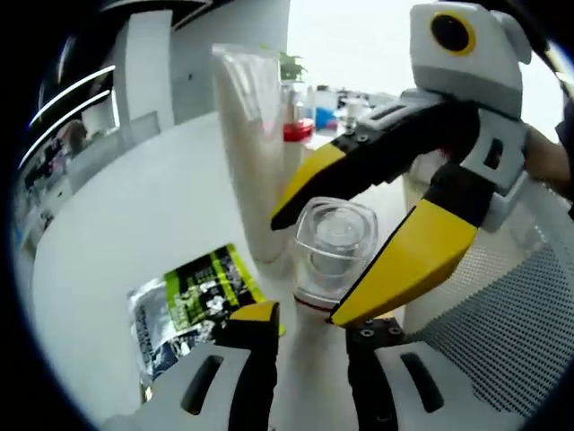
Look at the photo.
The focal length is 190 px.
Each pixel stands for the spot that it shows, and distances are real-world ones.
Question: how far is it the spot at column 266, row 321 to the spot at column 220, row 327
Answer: 9.0 centimeters

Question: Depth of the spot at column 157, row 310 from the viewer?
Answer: 13.6 centimeters

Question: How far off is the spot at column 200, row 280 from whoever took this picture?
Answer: 16.9 centimeters

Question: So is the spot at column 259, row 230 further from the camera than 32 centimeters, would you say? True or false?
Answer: false

